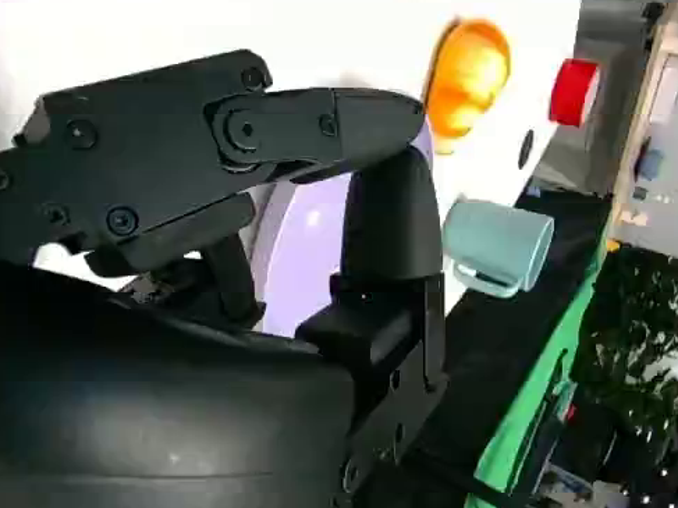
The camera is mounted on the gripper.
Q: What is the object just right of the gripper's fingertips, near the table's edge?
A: It is a light blue-green mug with a handle.
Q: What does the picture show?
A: A black robot gripper reaches over a white table holding a purple plate, a mug, an orange bread-like item and a red object, with a cluttered room beyond.
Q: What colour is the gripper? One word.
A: Black
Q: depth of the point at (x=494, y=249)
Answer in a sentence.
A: The z-distance from the camera to the point at (x=494, y=249) is 52.2 centimetres.
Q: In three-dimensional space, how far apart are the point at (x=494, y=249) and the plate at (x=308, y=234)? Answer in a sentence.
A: The Euclidean distance from the point at (x=494, y=249) to the plate at (x=308, y=234) measures 25.0 centimetres.
